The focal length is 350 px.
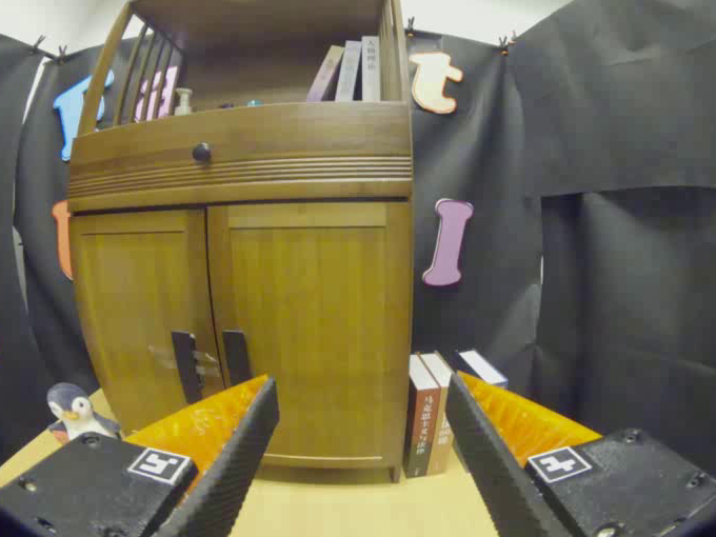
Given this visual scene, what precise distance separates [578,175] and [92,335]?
1.222m

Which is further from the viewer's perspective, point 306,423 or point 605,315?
point 605,315

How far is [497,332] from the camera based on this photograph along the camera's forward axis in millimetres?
1119

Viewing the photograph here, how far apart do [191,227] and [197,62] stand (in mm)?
723

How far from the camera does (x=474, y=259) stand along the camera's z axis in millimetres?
1086

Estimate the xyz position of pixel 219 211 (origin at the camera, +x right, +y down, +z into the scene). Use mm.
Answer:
(-188, -86, 423)

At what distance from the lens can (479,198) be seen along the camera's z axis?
106.6cm

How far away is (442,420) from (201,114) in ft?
2.246

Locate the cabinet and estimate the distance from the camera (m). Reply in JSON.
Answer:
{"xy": [241, 211], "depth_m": 0.424}

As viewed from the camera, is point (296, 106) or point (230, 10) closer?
point (296, 106)

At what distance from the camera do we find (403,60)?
16.67 inches

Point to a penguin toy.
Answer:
[72,411]

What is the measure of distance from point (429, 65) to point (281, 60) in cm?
57.5

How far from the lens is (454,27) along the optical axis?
1021mm

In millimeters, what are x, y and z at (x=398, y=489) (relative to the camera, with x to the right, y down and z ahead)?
(79, 501, 532)

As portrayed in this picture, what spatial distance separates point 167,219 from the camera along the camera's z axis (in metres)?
0.421

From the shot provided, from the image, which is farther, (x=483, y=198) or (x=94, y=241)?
(x=483, y=198)

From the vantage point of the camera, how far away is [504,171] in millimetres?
1067

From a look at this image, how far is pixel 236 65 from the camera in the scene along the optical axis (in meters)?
0.740
